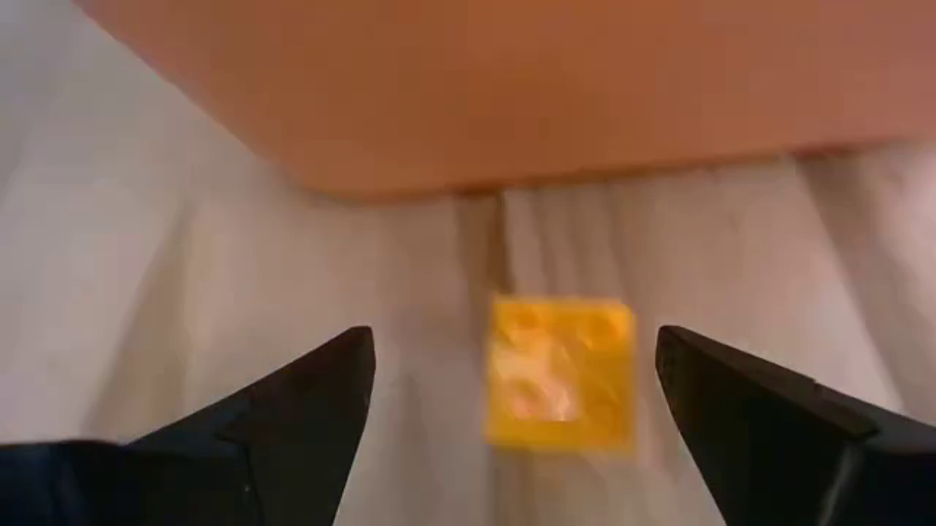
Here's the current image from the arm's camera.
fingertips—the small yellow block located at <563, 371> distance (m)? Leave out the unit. 0.011
